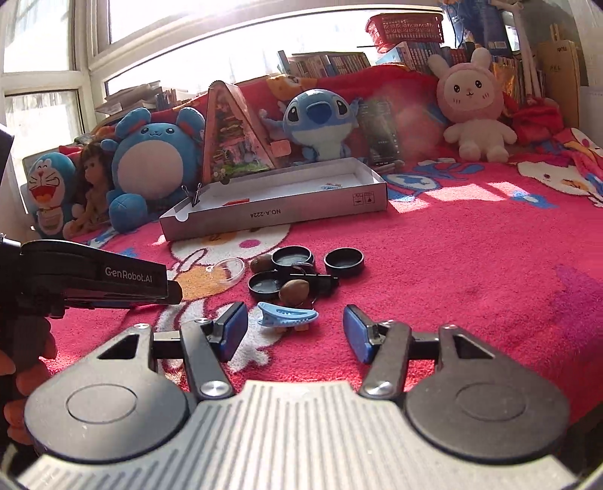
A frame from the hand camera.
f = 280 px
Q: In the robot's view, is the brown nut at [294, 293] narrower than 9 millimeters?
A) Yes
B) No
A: B
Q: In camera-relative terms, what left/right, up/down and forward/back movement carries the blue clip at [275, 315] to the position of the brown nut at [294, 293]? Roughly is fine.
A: right: 12 millimeters, up: 10 millimeters and forward: 23 millimeters
